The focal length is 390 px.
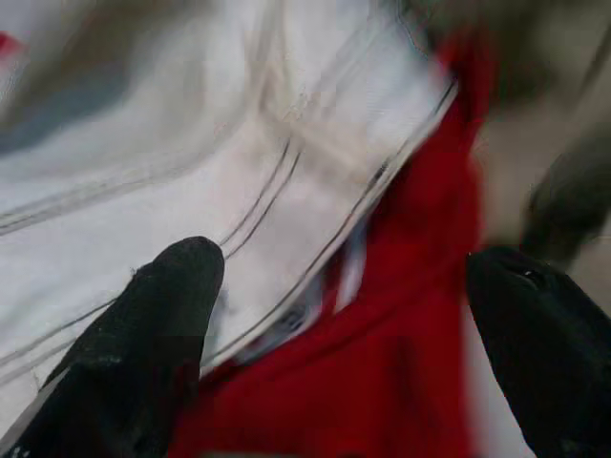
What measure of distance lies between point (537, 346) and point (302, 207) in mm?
91

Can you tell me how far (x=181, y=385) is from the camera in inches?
2.94

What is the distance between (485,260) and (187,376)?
0.238 ft

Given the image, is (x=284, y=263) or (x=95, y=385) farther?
(x=284, y=263)

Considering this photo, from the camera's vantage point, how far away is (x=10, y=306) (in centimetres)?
12.3

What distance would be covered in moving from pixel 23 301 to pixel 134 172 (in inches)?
2.44

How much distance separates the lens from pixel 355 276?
164mm

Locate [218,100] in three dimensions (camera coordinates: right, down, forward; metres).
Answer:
(-0.033, -0.049, 0.147)

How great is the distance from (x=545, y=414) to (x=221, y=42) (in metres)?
0.159

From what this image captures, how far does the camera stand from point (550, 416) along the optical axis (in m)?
0.067

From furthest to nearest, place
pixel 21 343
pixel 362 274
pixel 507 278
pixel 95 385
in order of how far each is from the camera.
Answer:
pixel 362 274
pixel 21 343
pixel 507 278
pixel 95 385

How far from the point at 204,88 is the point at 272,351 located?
108mm

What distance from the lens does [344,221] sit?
5.80 inches

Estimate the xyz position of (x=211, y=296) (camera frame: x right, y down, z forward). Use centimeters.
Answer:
(-2.4, 1.7, 9.6)

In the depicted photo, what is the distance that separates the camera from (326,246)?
14.6 cm

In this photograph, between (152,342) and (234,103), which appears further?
(234,103)

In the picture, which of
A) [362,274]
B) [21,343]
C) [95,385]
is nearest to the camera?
[95,385]

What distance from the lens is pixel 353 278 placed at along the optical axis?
163mm

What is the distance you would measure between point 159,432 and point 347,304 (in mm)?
104

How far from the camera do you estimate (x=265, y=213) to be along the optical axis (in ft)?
0.463

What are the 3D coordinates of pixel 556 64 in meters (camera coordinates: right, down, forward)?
(0.621, -0.404, 0.932)

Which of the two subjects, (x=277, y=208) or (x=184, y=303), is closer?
(x=184, y=303)

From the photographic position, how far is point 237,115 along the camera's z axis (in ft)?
0.478
